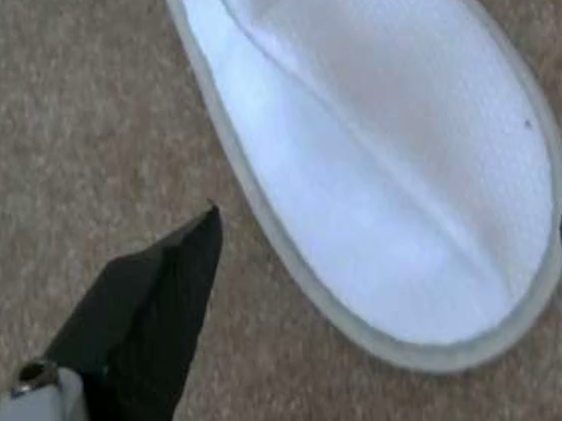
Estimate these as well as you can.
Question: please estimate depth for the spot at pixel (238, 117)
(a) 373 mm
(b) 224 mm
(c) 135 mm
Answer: b

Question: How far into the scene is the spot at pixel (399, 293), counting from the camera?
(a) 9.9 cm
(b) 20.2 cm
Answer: b

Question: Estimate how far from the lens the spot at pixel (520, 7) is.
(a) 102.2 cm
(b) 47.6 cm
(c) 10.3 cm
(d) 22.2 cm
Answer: d

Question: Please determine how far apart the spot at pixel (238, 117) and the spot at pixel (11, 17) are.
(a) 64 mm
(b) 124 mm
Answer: b

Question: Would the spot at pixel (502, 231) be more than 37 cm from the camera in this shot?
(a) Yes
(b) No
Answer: b

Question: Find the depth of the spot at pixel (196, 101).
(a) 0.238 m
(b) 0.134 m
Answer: a

